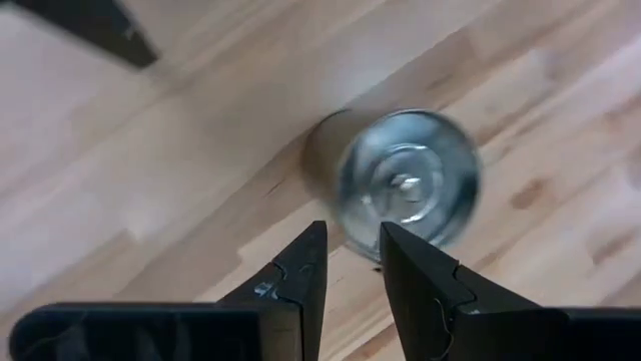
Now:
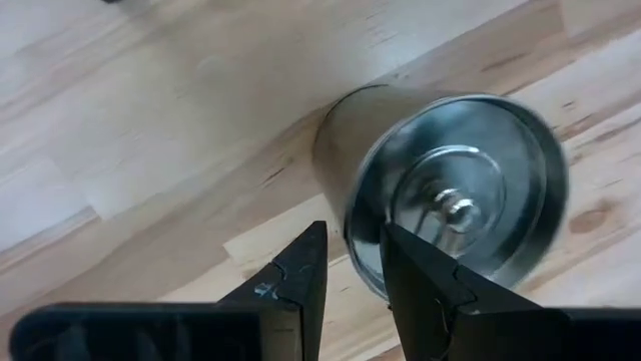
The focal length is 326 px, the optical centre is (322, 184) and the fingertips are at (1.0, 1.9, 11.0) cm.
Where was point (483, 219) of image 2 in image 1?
[429, 194]
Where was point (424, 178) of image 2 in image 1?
[385, 171]
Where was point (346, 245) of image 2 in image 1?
[341, 234]
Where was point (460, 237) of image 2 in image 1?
[414, 204]
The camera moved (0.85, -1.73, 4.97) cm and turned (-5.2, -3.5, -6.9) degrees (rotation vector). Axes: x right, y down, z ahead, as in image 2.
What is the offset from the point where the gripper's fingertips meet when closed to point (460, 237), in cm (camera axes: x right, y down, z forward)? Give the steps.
In image 1: (414, 204)
Lens distortion: small
Corrected for the turn = (414, 204) rotated by (5.2, 3.5, 6.9) degrees = (434, 187)
Disparity in y = 187 - 237 = -50 px
Pixels from centre = 187 - 184 = 3 px
Depth = (focal length * move down - pixels from centre * move ahead) / disparity = (326 * (-1.73) - 3 * 4.97) / (-50) = (-563.98 - 14.91) / (-50) = -578.89 / (-50) = 11.6 cm
Right of the camera = (x - centre x) * depth / focal length = (460 - 322) * 11.6 / 326 = 4.9 cm
Down from the camera = (y - centre y) * depth / focal length = (237 - 184) * 11.6 / 326 = 1.9 cm
Offset = (right, down, depth) - fingertips = (4.9, 1.9, 11.6) - (1.0, 1.9, 11.0) = (3.9, 0.0, 0.6) cm
Between the fingers? maybe
